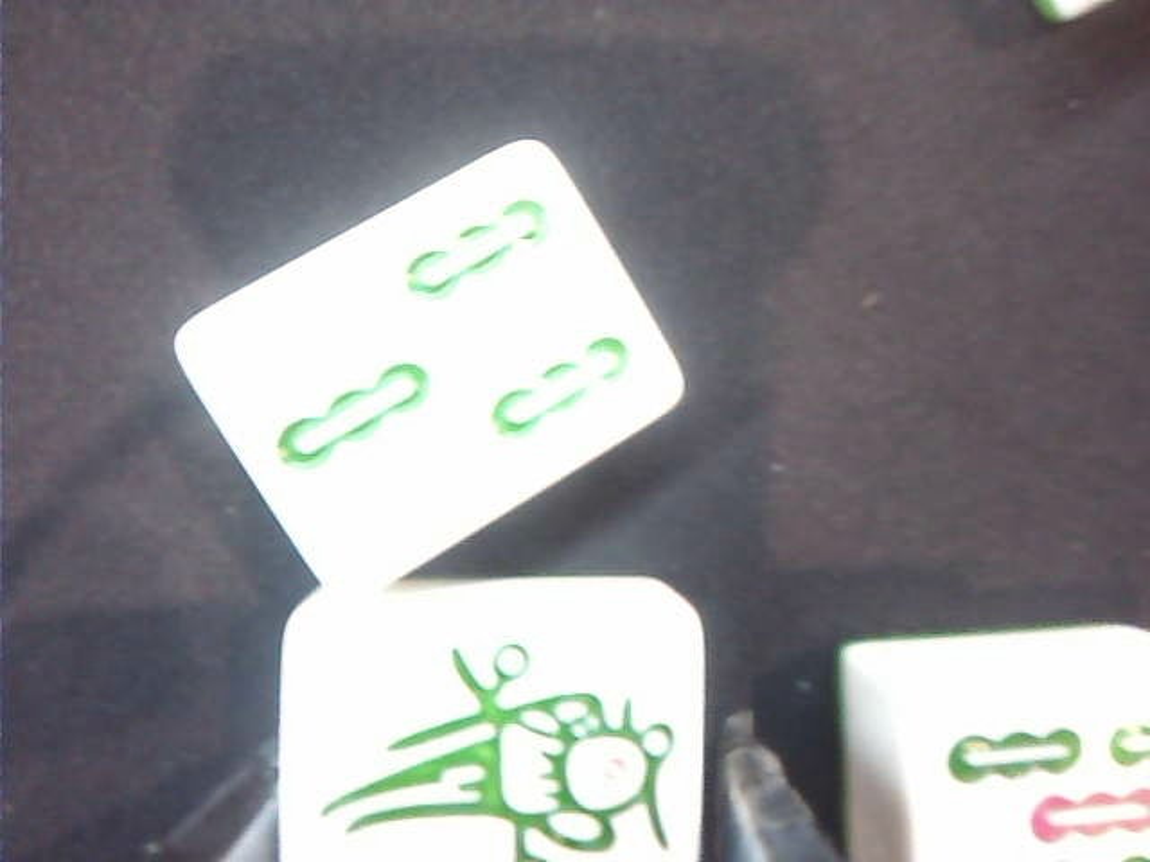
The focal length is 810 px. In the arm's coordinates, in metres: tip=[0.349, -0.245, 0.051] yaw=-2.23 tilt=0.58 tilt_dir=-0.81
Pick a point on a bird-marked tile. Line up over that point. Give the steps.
Bird-marked tile: at (496, 737)
Spot straight below the gripper: (510, 759)
Error right in the image ≈ -0.002 m
Error up in the image ≈ 0.006 m
Image right, in the arm's axes = (cos(yaw), sin(yaw)) = (cos(-2.23), sin(-2.23)) = (-0.612, -0.790)
Image up, in the arm's axes = (-sin(yaw), cos(yaw)) = (0.790, -0.612)
Move = error right × image right + error up × image up = -0.002 × (-0.612, -0.790) + 0.006 × (0.790, -0.612) = (0.006, -0.002) m
Goal = tip + move = (0.349, -0.245) + (0.006, -0.002) = (0.355, -0.247) m
Length of the move = √(0.006² + (-0.002)²) = 0.006 m
Lined up already (within 0.02 m)? 0.006 < 0.02, so yes
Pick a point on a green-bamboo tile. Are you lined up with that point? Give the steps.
Green-bamboo tile: at (432, 361)
Spot straight below the gripper: (510, 759)
Error right in the image ≈ -0.010 m
Error up in the image ≈ 0.044 m
Image right, in the arm's axes = (cos(yaw), sin(yaw)) = (cos(-2.23), sin(-2.23)) = (-0.612, -0.790)
Image up, in the arm's axes = (-sin(yaw), cos(yaw)) = (0.790, -0.612)
Move = error right × image right + error up × image up = -0.010 × (-0.612, -0.790) + 0.044 × (0.790, -0.612) = (0.041, -0.019) m
Goal = tip + move = (0.349, -0.245) + (0.041, -0.019) = (0.390, -0.264) m
Length of the move = √(0.041² + (-0.019)²) = 0.045 m
Lined up (within 0.02 m)? 0.045 ≥ 0.02, so no
